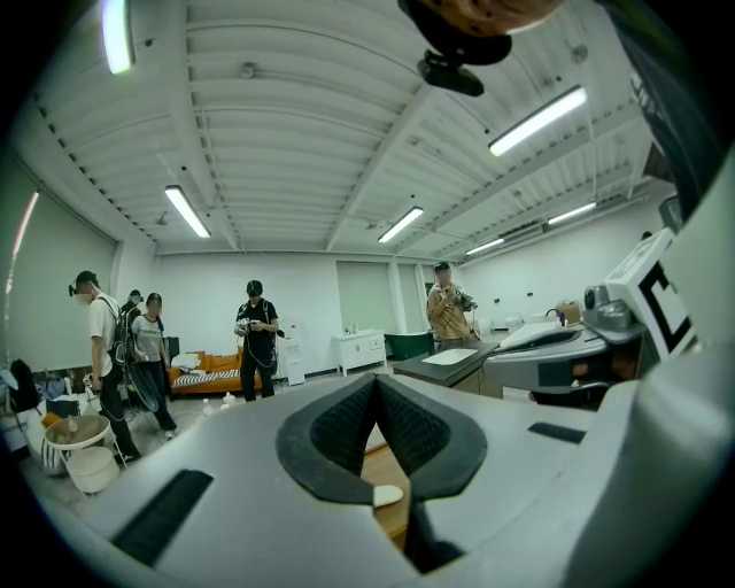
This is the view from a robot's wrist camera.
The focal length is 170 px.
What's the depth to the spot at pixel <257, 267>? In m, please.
3.138
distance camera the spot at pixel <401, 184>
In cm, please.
219.5
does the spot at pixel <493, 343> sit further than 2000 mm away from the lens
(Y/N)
N.
